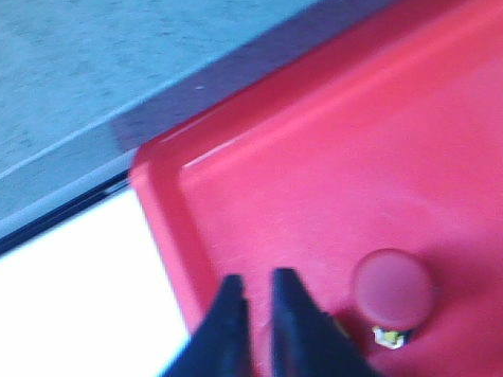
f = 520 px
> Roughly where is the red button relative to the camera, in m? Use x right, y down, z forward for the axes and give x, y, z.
(0.065, 0.054, 0.241)
